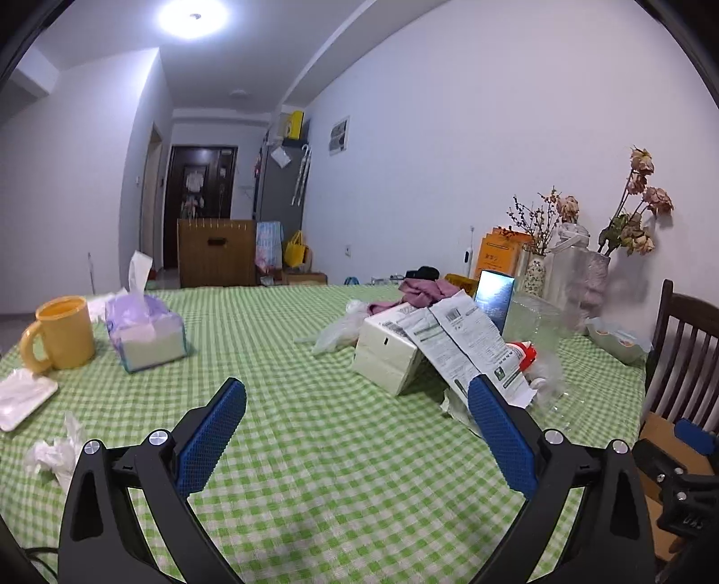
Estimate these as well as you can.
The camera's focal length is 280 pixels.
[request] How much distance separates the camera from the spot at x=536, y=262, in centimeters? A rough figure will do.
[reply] 73
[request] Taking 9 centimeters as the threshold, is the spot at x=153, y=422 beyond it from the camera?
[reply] yes
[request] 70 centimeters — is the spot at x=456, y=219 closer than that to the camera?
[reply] no
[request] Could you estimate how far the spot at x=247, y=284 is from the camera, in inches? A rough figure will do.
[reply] 47
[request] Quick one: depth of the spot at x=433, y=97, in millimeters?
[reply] 1161
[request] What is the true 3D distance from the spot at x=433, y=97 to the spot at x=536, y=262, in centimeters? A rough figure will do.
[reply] 109
